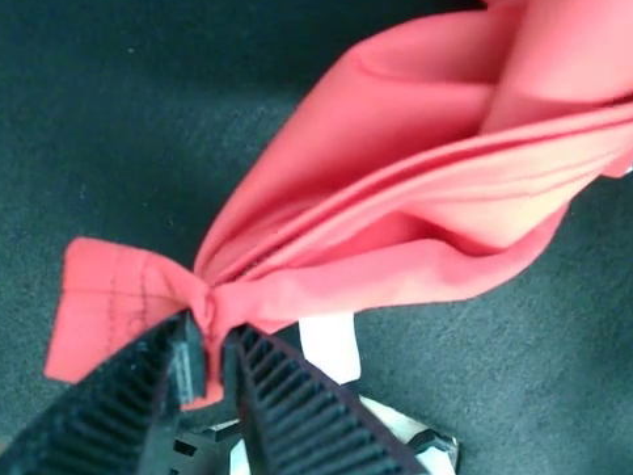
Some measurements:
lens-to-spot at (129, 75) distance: 17.0 centimetres
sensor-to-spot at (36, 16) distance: 16.4 centimetres
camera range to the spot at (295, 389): 10.0 centimetres
